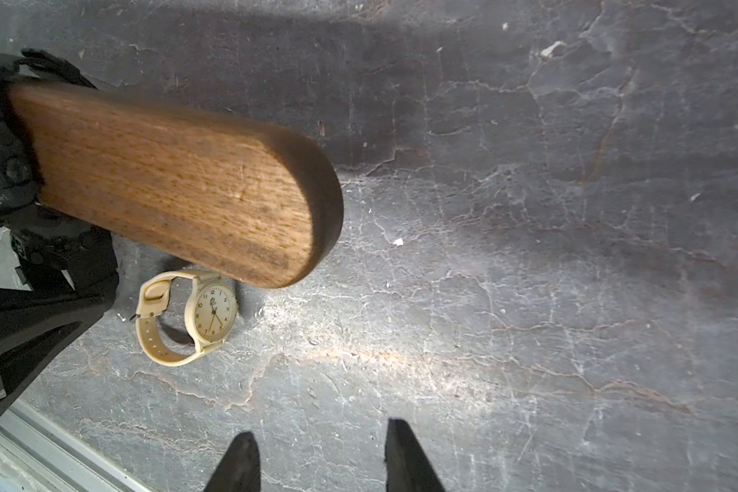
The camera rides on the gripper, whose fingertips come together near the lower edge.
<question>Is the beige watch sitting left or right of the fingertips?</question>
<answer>Left.</answer>
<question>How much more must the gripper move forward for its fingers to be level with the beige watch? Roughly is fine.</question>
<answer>About 4 inches along the axis.</answer>
